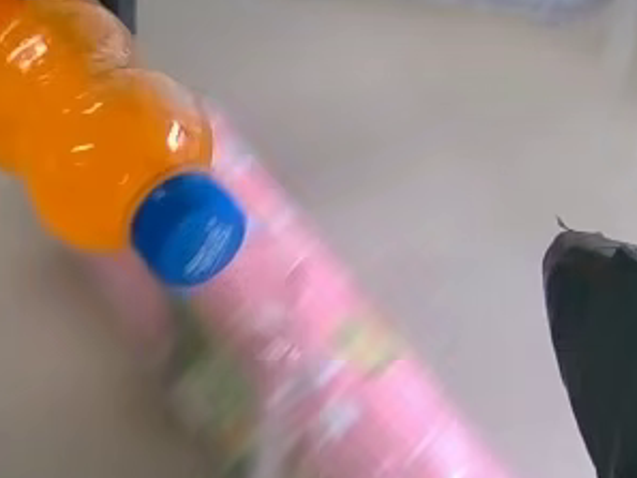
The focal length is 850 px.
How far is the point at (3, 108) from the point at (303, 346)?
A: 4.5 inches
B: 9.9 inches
A
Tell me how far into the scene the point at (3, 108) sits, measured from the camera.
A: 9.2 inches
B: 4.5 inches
A
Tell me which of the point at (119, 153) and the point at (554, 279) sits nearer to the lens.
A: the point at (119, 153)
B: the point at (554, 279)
B
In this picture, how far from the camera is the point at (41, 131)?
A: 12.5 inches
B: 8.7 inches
B
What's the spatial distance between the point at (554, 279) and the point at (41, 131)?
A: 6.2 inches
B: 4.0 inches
A
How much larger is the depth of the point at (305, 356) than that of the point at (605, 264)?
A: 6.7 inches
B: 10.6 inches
A
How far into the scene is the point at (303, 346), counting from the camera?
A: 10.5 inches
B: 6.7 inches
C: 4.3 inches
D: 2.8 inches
A
